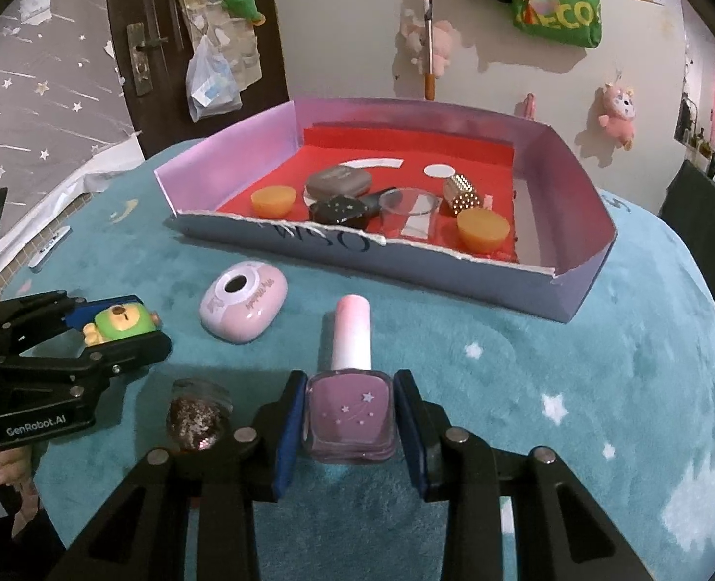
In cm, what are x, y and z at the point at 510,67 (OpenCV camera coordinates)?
(57.0, -82.7, 77.3)

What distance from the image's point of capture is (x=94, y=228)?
0.300 meters

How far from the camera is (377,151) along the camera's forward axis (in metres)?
0.324

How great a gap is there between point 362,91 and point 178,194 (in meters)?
1.174

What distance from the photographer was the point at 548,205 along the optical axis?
228 millimetres

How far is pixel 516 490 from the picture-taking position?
0.063 m

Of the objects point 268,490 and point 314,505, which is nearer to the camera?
point 268,490

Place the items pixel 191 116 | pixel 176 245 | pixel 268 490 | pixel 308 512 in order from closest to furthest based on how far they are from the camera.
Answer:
1. pixel 268 490
2. pixel 308 512
3. pixel 176 245
4. pixel 191 116

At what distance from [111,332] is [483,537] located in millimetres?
180

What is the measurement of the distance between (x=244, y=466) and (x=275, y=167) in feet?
1.067

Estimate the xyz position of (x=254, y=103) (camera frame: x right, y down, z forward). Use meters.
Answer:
(-0.423, -0.790, 1.027)

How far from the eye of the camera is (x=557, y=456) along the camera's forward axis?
62 mm

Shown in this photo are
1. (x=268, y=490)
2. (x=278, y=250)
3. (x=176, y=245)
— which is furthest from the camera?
(x=176, y=245)

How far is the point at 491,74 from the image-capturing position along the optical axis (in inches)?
32.62

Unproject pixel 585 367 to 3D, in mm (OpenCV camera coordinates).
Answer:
(127, 41, 128)

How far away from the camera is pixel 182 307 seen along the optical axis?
17.8cm

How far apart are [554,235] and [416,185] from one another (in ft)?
0.438

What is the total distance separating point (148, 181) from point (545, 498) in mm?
562

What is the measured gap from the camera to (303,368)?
0.144 metres

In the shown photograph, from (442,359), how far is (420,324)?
2.4 cm

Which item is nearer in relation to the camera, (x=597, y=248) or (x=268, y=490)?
(x=268, y=490)

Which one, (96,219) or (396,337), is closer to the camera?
(396,337)

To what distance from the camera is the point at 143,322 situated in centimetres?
14.1
